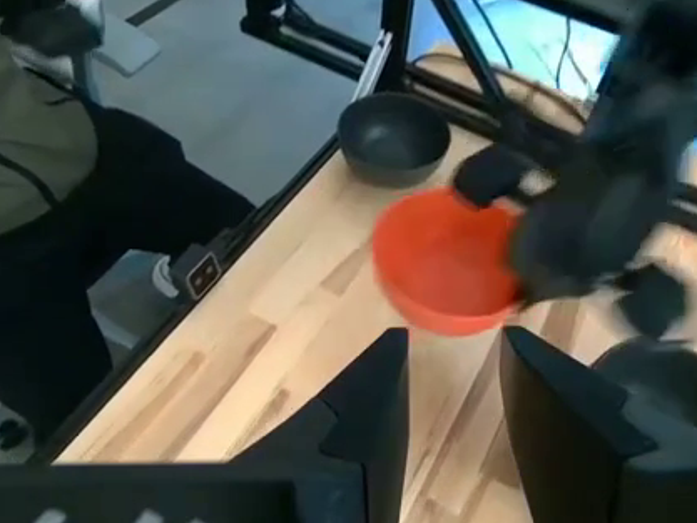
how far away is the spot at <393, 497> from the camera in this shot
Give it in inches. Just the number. 3.2
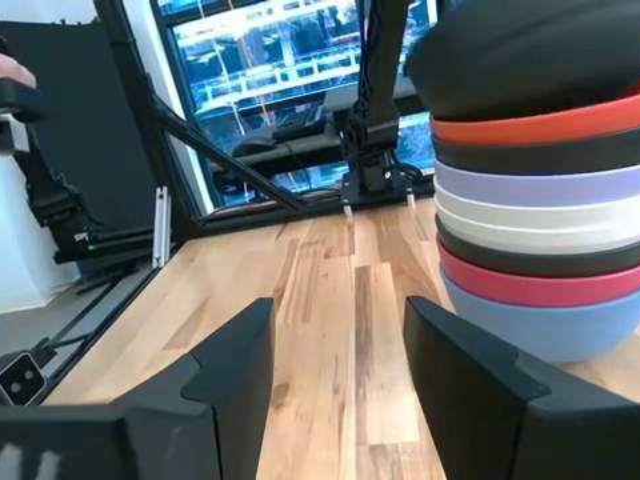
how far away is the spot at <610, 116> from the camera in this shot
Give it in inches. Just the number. 8.8
